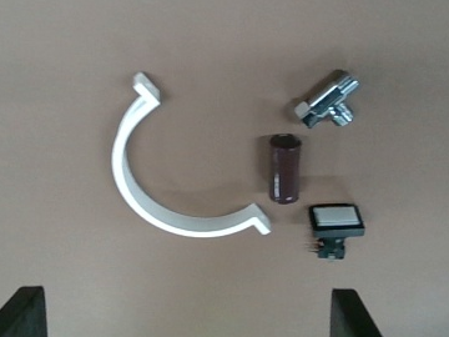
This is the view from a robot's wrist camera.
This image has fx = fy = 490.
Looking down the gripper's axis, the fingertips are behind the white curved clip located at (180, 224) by 32 cm.
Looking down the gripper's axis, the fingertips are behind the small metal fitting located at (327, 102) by 27 cm.
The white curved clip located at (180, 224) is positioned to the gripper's left.
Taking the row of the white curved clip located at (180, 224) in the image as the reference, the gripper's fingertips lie below it.
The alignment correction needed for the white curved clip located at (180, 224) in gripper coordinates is 3 cm left and 6 cm down.
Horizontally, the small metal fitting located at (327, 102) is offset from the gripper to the right.
